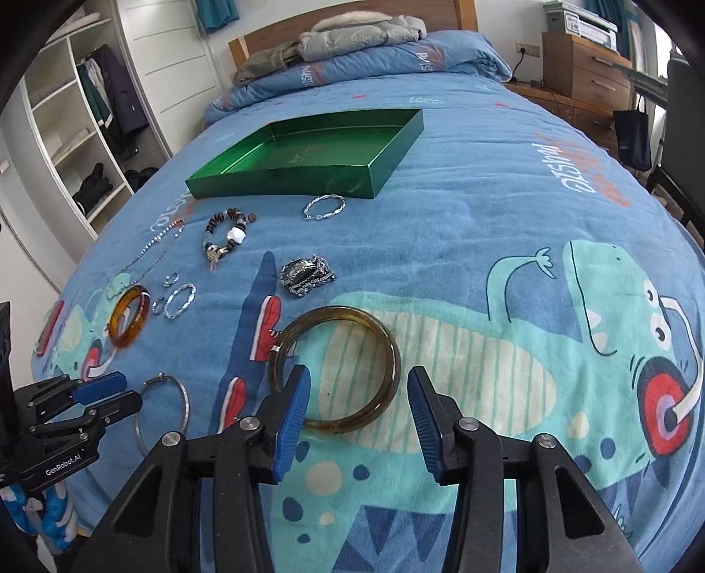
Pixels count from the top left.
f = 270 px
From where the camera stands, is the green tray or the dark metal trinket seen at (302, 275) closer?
The dark metal trinket.
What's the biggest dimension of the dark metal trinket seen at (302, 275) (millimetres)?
Probably 35 mm.
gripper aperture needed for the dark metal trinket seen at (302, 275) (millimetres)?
roughly 23 mm
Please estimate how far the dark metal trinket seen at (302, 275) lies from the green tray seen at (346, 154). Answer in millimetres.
About 219 mm apart.
